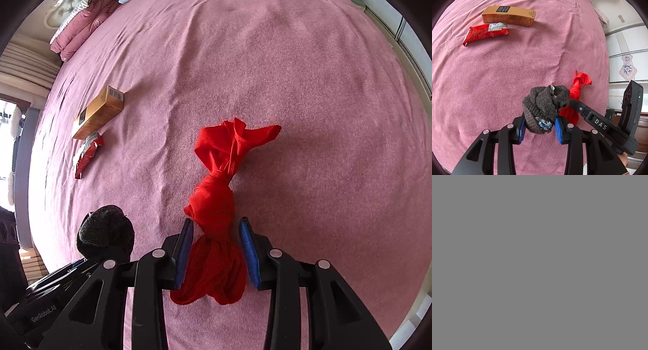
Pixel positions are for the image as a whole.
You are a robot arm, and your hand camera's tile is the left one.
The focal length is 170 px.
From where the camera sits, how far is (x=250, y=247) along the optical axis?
85mm

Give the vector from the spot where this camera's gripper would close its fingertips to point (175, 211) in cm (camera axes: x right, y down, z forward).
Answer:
(-3.9, -0.7, 2.6)

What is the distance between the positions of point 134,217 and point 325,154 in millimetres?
206

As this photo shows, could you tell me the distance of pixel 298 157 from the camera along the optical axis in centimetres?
12.2

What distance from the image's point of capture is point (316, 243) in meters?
0.11

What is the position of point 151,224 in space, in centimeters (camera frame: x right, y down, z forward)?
(-6.8, 4.7, 16.5)

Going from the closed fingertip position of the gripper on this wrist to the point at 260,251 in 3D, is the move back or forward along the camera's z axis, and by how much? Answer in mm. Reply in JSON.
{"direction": "back", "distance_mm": 49}

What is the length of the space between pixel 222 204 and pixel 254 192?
1.31 inches

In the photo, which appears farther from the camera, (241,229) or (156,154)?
(156,154)

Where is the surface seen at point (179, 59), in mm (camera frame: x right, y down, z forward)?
(-45, -156, 165)

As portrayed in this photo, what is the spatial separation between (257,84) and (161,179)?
136mm

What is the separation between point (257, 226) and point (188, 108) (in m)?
0.13

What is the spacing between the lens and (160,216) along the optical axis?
0.526ft

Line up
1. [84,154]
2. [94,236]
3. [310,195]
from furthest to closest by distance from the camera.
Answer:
1. [84,154]
2. [310,195]
3. [94,236]

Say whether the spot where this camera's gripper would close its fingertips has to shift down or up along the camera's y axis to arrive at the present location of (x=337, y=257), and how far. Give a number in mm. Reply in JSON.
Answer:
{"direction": "down", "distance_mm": 30}

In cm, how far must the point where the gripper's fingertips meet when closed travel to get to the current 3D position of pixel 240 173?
4.8

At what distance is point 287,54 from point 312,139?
0.10 meters

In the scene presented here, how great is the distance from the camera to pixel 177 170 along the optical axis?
0.519 ft

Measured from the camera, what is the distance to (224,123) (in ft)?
0.38

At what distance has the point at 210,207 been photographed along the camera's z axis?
0.11 metres

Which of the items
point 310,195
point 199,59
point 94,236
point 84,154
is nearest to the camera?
point 94,236

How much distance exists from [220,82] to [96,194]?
23.6 cm

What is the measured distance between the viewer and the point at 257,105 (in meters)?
0.14

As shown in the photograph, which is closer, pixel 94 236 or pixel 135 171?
pixel 94 236

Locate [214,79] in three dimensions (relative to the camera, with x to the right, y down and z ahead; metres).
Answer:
(-0.001, -0.110, 0.154)

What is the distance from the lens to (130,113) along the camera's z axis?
0.19 m

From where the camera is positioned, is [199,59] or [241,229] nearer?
[241,229]
